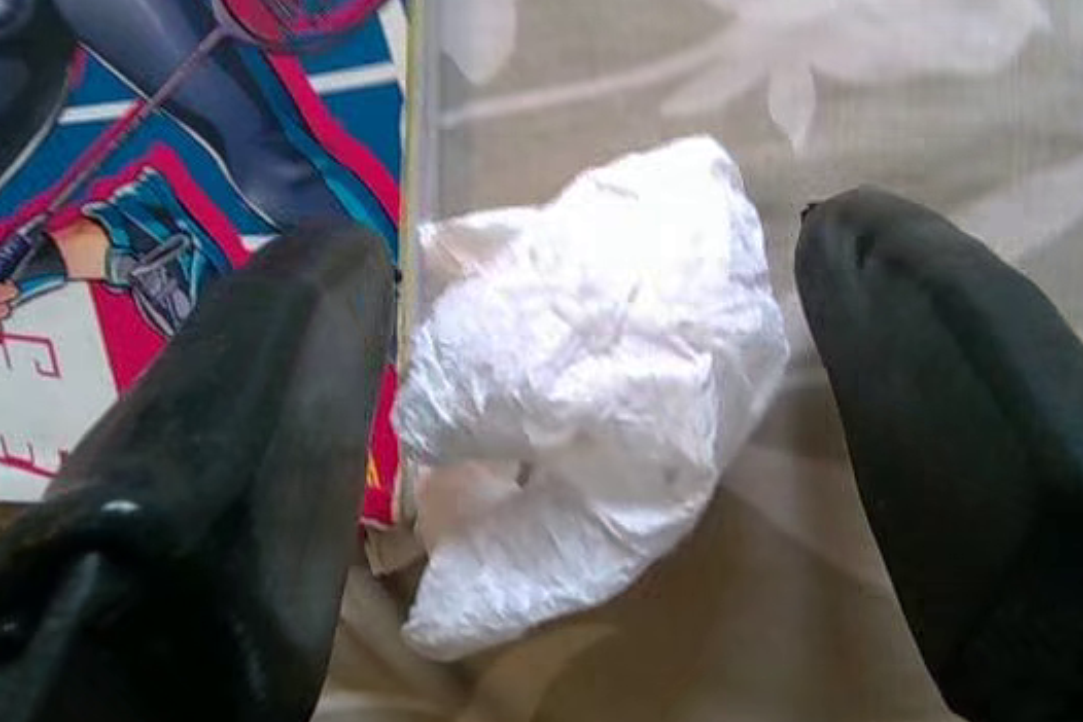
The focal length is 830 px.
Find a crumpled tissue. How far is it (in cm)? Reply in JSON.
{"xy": [585, 391], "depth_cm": 8.7}
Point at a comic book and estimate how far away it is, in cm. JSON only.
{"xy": [165, 145], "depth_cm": 13.3}
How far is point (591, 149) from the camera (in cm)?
12.2
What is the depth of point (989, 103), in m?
0.110
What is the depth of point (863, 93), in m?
0.113
